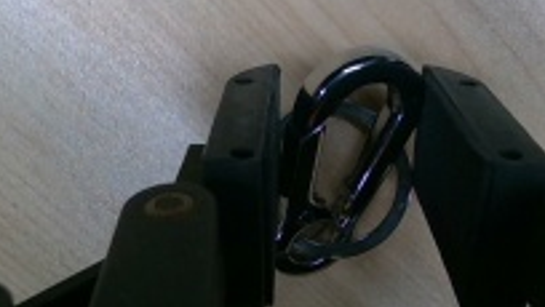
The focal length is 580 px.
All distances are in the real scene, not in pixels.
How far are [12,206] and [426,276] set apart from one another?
0.086m

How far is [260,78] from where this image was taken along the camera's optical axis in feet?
0.303

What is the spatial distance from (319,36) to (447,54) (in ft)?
0.082

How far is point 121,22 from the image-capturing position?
109 mm

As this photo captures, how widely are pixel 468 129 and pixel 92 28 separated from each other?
0.237ft

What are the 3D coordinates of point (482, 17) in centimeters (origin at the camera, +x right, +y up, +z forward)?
(4.0, 2.6, 10.7)

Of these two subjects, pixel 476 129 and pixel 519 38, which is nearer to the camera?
pixel 476 129

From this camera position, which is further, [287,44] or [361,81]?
[287,44]

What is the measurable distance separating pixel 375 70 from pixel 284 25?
2.6 centimetres

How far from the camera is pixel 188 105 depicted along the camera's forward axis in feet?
0.373

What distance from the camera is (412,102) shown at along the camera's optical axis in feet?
0.298

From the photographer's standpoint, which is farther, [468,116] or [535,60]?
[535,60]

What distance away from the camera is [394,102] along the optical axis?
0.303 feet

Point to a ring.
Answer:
[351, 161]

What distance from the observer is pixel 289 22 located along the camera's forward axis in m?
0.108

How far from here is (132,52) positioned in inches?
4.36

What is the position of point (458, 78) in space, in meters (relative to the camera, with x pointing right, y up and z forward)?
(0.029, 0.012, 0.088)

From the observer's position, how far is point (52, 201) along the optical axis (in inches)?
4.73
